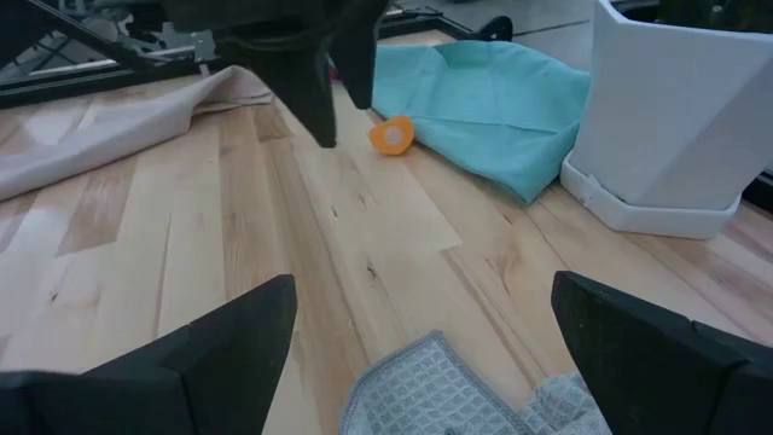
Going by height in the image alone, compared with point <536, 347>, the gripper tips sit higher.
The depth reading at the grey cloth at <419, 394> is 7.8 inches.
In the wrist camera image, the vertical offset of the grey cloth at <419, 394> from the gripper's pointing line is 3.8 inches down.
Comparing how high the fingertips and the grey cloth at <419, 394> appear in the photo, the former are higher.
